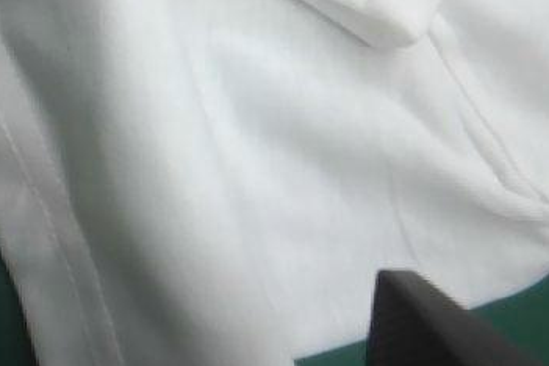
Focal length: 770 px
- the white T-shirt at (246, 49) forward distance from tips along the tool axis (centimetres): 7.4
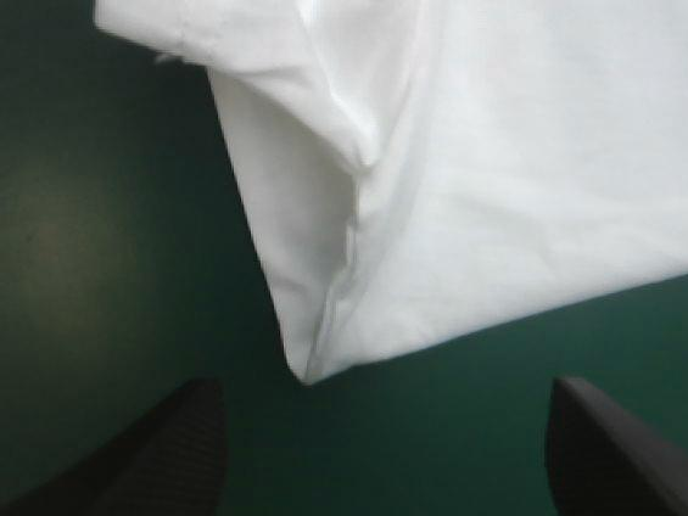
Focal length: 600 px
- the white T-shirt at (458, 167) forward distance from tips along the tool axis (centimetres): 6.1
